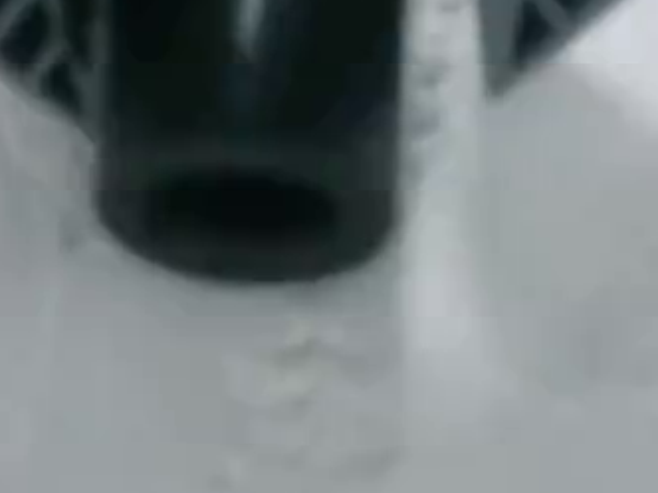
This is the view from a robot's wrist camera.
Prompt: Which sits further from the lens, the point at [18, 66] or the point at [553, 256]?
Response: The point at [553, 256].

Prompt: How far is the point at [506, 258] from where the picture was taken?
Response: 12 cm.

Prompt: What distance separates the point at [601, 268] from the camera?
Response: 12 cm.

